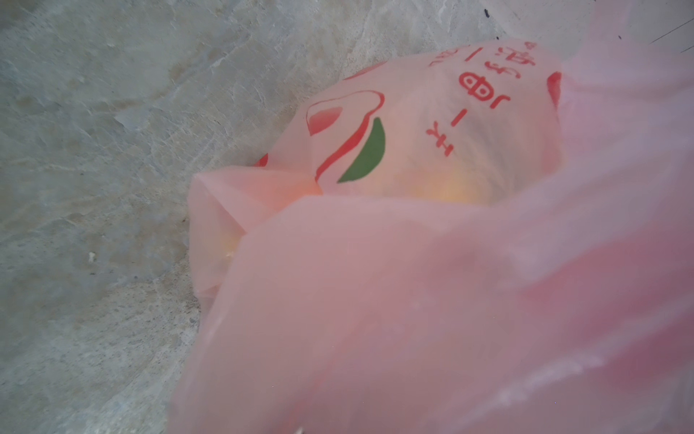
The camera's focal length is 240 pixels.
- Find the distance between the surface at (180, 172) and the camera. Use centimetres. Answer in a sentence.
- I'd estimate 15.3 centimetres.
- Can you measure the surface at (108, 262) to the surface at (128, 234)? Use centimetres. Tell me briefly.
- Estimated: 1.7 centimetres.
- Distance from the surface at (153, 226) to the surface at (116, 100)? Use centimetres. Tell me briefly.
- Best guess: 7.4 centimetres.
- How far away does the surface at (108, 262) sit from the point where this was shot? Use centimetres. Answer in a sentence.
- The depth is 13.2 centimetres.
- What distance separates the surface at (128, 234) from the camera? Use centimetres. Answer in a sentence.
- I'd say 13.8 centimetres.
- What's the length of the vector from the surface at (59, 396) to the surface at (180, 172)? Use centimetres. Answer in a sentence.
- That's roughly 12.0 centimetres.
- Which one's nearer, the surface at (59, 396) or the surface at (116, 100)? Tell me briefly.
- Closer: the surface at (59, 396)
